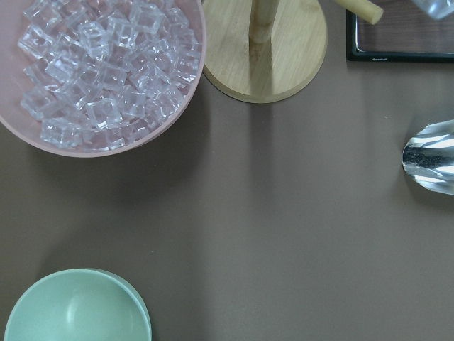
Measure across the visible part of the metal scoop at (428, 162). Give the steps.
Real size ~ 6.9 cm
Edge pixels: (428, 125), (428, 189)
Size in the image = 189 - 125 = 64 px
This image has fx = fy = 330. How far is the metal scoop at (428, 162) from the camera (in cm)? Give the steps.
Depth = focal length * real size / size in the image = 330 * 6.9 / 64 = 35.6 cm
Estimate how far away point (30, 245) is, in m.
0.364
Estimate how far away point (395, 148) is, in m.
0.369
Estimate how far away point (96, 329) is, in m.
0.358
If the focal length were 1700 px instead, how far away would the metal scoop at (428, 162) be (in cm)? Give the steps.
Depth = focal length * real size / size in the image = 1700 * 6.9 / 64 = 183.3 cm
